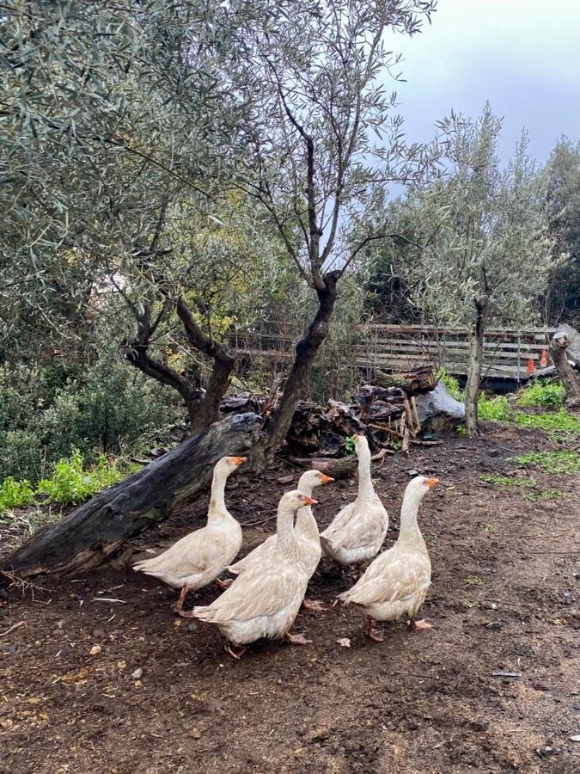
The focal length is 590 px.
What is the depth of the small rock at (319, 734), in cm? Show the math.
Edge pixels: (309, 734), (330, 734)
Real size: about 10.6 cm
Size in pixels = 330 - 309 = 21 px
Depth = focal length * real size / size in pixels = 590 * 10.6 / 21 = 297.8 cm
